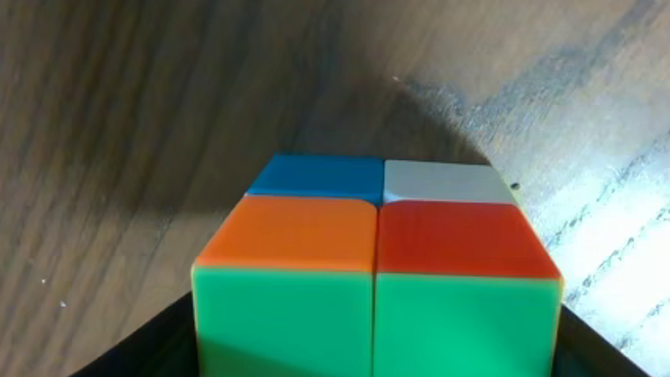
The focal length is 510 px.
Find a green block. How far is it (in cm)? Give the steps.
Location: (284, 319)
Endpoints: (198, 342), (369, 346)
Size in the image = sqrt((369 - 198)^2 + (346 - 342)^2) = 171 px
Physical size ≈ 2.4 cm
Distance = focal length * physical size / size in the image = 510 * 2.4 / 171 = 7.2 cm
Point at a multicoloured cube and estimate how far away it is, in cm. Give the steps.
Location: (378, 278)
Endpoints: (193, 287), (562, 287)
Size in the image = 562 - 193 = 369 px
Physical size ≈ 5.0 cm
Distance = focal length * physical size / size in the image = 510 * 5.0 / 369 = 6.9 cm
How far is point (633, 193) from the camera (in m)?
0.113
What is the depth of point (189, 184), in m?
0.118
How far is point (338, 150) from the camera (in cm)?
11.4
